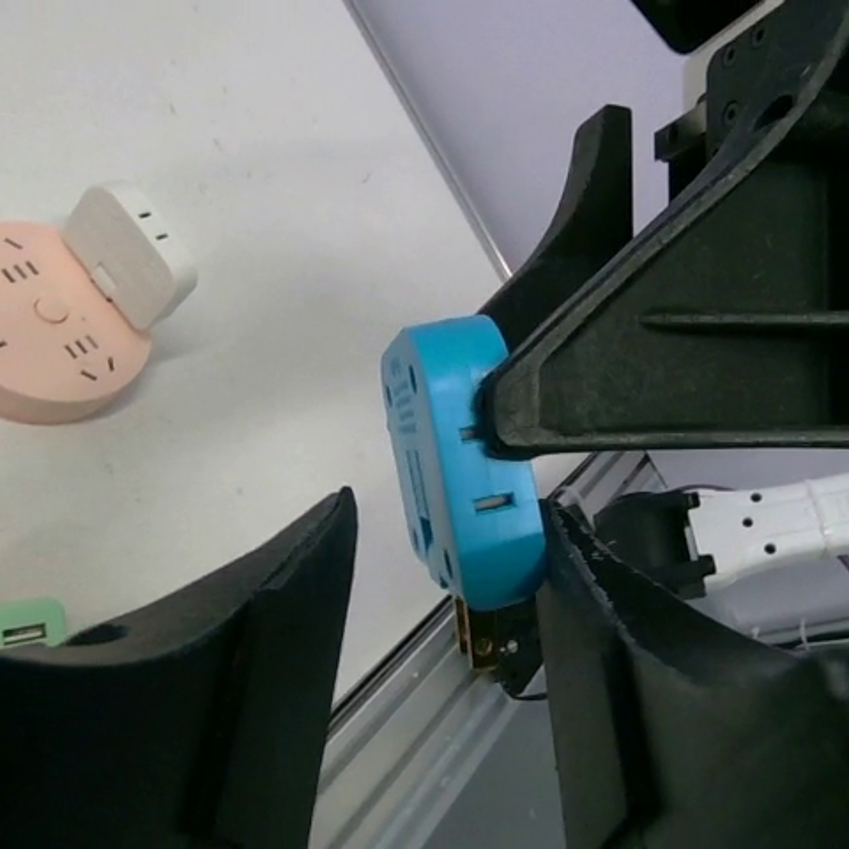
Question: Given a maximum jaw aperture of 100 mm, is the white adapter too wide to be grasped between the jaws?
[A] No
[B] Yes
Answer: A

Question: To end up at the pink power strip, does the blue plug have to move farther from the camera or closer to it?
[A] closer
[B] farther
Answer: B

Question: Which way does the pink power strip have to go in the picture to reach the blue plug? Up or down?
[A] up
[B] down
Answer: B

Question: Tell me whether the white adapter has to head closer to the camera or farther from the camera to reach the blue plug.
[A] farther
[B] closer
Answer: B

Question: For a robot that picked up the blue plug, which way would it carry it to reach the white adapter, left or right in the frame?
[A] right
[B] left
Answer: B

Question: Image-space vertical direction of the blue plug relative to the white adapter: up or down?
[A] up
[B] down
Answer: B

